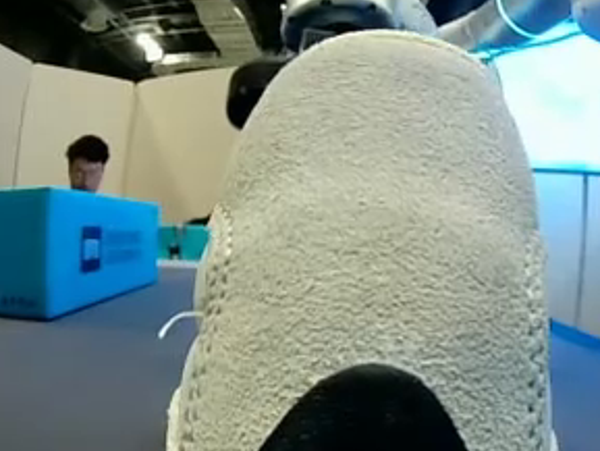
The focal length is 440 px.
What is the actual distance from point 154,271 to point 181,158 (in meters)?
2.036

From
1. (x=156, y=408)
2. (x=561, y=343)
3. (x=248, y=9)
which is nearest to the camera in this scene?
(x=156, y=408)

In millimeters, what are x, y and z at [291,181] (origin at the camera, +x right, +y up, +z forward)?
(-1, 7, 69)

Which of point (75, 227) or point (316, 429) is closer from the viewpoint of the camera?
point (316, 429)

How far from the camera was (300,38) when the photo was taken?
325mm

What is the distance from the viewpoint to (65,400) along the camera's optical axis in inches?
8.57

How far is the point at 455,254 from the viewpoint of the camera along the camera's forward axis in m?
0.061

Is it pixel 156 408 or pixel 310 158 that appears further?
pixel 156 408

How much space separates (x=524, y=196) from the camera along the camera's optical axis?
6.9 cm

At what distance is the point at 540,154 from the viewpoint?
1.533 metres

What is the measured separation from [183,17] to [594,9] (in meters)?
5.036

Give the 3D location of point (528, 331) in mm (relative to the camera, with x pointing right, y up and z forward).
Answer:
(35, -15, 59)

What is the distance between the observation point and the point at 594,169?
4.519 feet

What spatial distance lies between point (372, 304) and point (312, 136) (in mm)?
30

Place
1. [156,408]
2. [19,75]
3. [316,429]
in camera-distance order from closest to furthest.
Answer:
1. [316,429]
2. [156,408]
3. [19,75]

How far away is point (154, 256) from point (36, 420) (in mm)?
586

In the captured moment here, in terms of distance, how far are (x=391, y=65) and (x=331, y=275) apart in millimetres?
41

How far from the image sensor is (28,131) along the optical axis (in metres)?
2.284

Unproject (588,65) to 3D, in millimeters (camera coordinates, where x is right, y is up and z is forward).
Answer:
(1114, 697, 1406)

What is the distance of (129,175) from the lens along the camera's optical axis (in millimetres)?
2777

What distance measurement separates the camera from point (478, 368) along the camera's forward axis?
56 mm

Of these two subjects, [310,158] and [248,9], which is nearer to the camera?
[310,158]

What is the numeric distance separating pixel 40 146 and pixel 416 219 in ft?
9.375
